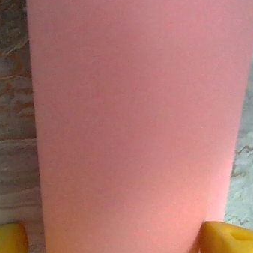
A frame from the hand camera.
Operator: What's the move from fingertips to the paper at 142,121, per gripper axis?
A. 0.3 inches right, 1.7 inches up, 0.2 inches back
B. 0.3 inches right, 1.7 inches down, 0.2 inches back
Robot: A.
